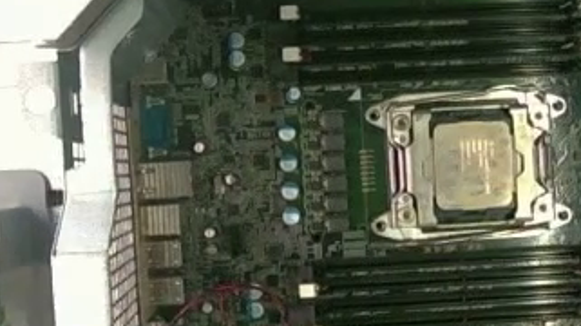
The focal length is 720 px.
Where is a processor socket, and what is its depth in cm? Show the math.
Pixel: (473, 162)
Edge pixels: (388, 168), (549, 160)
Size in pixels = sqrt((549 - 388)**2 + (168 - 160)**2) = 161 px
Actual size ~ 8.1 cm
Distance = focal length * actual size / size in pixels = 720 * 8.1 / 161 = 36.2 cm
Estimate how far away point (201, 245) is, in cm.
35.7
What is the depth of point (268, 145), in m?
0.358
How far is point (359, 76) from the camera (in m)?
0.358
